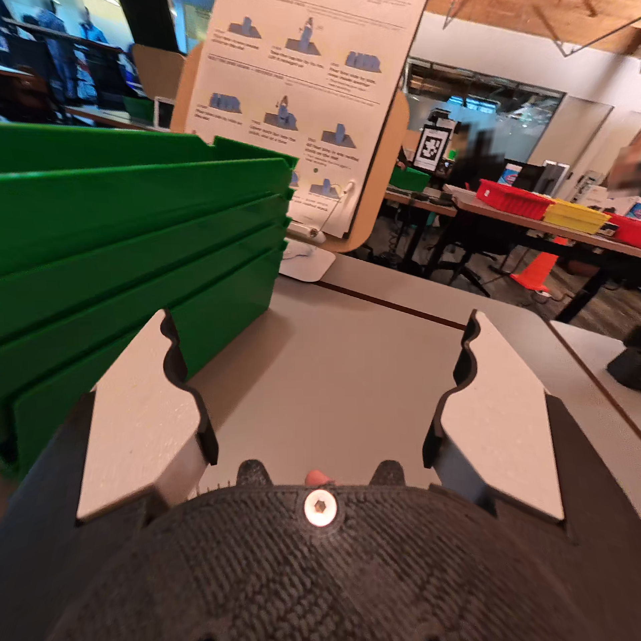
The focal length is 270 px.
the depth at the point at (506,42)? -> 492.9 cm
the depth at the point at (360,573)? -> 4.2 cm
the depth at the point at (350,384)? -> 30.9 cm
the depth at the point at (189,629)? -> 3.7 cm
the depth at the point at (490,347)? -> 9.5 cm
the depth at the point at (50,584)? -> 4.4 cm
